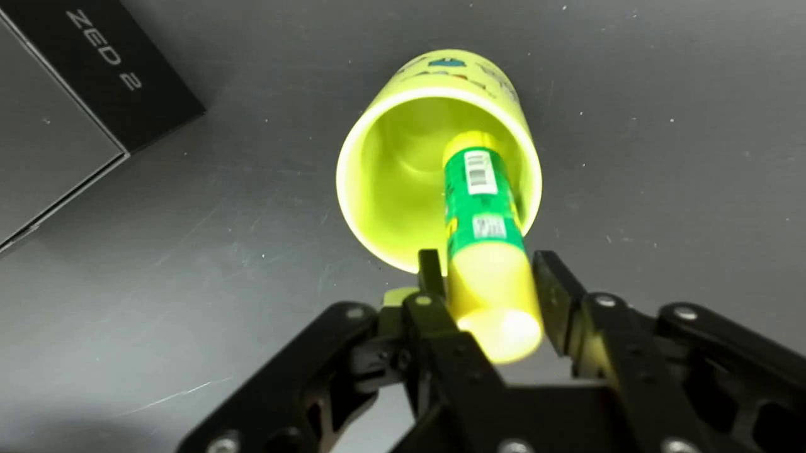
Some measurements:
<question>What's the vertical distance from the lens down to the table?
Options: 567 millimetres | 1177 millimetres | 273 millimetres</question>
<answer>273 millimetres</answer>
